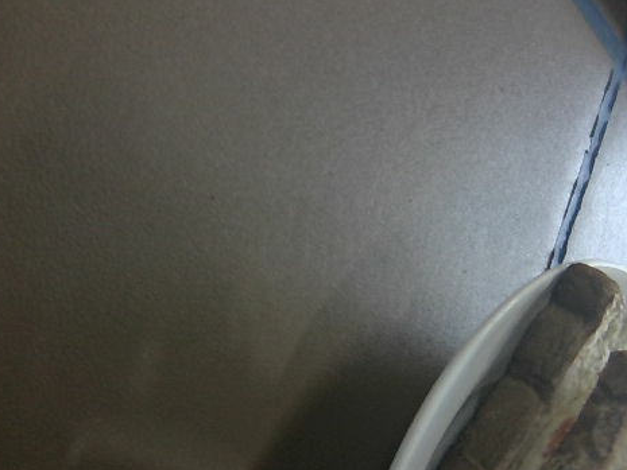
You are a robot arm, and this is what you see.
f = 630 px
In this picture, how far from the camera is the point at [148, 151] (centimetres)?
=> Roughly 14 centimetres.
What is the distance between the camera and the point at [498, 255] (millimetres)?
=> Roughly 228 millimetres.
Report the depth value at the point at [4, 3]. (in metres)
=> Roughly 0.12 metres.
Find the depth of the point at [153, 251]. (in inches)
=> Roughly 6 inches.
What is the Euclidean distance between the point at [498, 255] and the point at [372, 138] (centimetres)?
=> Roughly 8 centimetres.
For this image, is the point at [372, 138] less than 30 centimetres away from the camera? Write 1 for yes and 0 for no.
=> 1
